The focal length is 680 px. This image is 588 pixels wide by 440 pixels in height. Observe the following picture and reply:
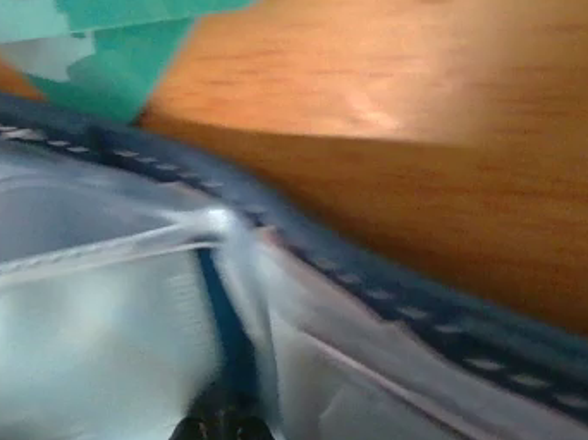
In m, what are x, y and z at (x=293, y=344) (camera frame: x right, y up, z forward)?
(0.000, -0.012, 0.065)

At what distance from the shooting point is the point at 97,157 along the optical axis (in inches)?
2.85

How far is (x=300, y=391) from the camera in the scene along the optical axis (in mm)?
68

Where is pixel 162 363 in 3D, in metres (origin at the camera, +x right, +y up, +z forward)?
(-0.016, -0.018, 0.082)

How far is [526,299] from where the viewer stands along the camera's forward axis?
58 millimetres

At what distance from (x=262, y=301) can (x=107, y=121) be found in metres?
0.026

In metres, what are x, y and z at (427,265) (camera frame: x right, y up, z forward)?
(0.012, -0.004, 0.062)

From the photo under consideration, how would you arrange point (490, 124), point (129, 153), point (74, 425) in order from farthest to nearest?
point (74, 425) → point (129, 153) → point (490, 124)

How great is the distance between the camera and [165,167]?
0.068 meters

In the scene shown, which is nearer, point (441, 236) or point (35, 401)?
point (441, 236)

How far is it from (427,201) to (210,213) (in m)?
0.021

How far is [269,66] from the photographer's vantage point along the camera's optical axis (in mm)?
56

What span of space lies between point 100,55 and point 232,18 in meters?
0.018

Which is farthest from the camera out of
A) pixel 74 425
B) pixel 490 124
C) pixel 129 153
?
pixel 74 425

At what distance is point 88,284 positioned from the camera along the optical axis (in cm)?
7.4

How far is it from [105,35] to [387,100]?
0.029m

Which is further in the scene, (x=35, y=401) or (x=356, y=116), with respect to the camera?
(x=35, y=401)

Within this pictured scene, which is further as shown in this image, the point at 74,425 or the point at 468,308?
the point at 74,425

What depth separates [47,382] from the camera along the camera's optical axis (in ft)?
0.277

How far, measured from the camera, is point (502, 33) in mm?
44

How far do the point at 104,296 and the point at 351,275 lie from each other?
0.032m

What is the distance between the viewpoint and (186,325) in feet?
0.251

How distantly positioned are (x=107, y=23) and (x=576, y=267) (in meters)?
0.044
